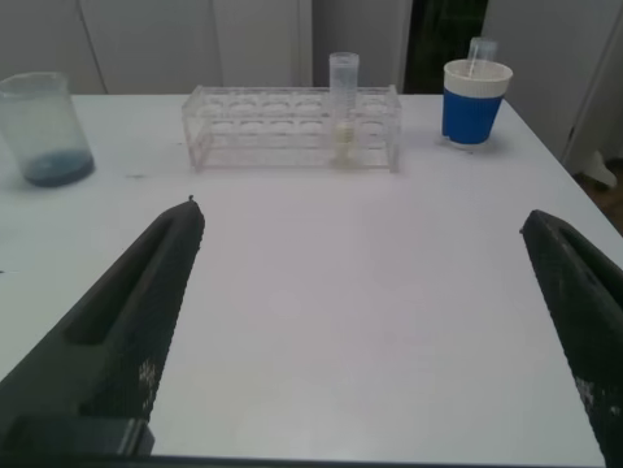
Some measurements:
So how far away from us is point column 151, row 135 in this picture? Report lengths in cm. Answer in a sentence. From the viewpoint of this photo, point column 151, row 135 is 57.1 centimeters away.
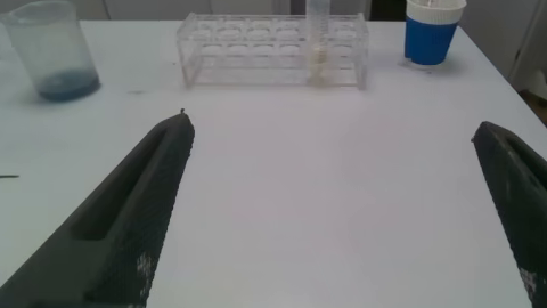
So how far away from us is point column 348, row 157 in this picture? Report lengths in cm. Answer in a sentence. From the viewpoint of this photo, point column 348, row 157 is 37.1 centimeters away.
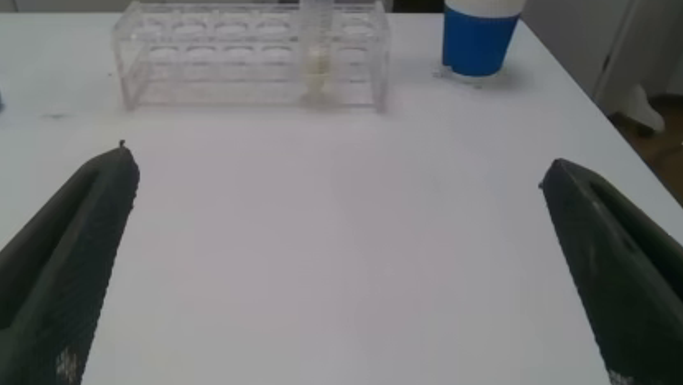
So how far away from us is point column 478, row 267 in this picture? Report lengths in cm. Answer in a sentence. From the viewpoint of this photo, point column 478, row 267 is 34.2 centimeters away.
